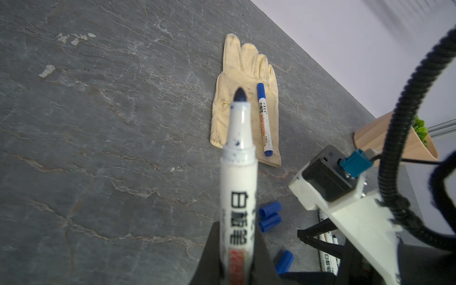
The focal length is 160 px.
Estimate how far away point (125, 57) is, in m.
0.216
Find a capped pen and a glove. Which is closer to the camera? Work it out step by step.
Capped pen: pixel (264, 120), depth ≈ 27.9 cm
Glove: pixel (237, 64), depth ≈ 31.1 cm
Depths: 27.9 < 31.1
Answer: capped pen
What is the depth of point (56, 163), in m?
0.147
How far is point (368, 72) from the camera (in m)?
0.542
